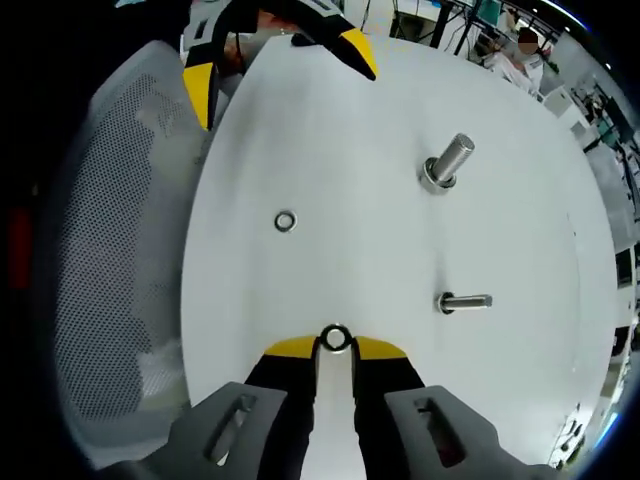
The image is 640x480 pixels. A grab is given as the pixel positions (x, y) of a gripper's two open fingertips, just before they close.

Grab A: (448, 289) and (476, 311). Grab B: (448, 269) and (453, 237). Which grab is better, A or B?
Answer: A

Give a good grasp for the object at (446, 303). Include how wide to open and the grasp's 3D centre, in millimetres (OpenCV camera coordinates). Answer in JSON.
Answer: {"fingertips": [[457, 319], [466, 286]], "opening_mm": 25, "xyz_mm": [99, 43, 129]}

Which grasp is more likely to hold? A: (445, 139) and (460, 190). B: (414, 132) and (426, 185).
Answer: A

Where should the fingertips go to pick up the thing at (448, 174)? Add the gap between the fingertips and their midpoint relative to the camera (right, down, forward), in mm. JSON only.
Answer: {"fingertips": [[430, 139], [468, 188]], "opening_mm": 55, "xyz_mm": [106, -71, 152]}

